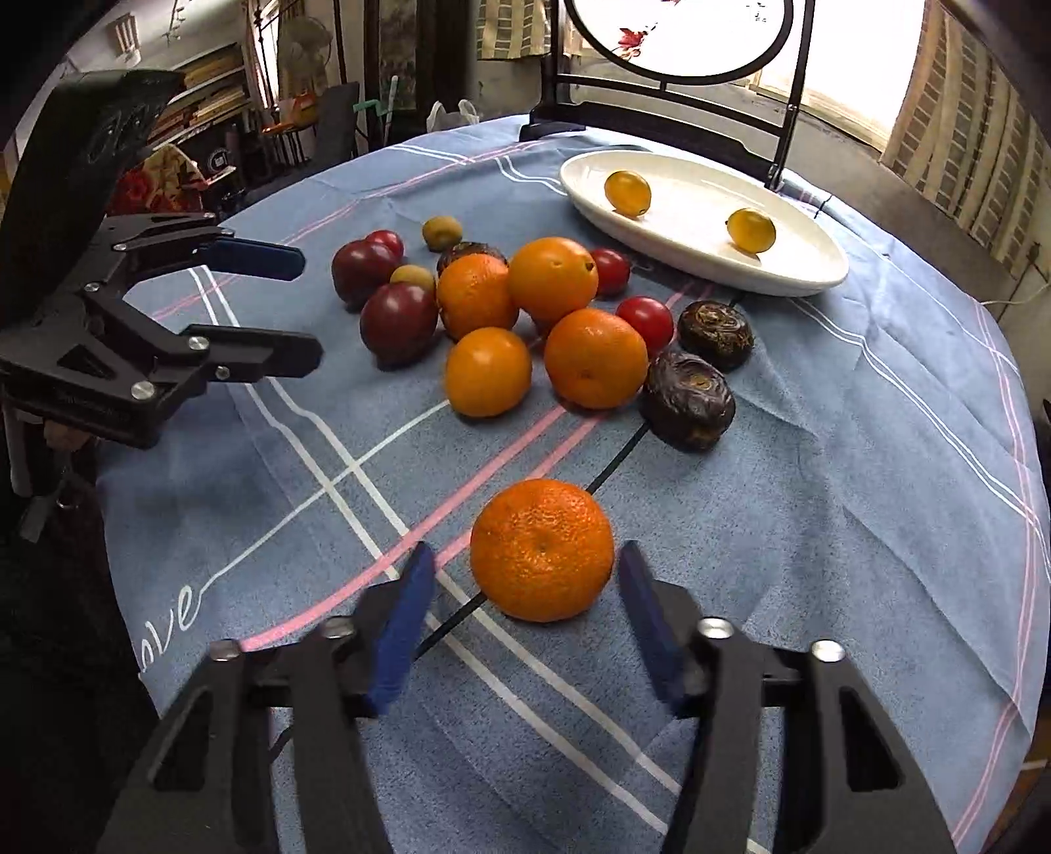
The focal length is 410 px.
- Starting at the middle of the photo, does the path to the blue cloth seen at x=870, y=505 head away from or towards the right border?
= towards
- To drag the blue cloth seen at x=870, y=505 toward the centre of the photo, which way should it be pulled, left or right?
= left
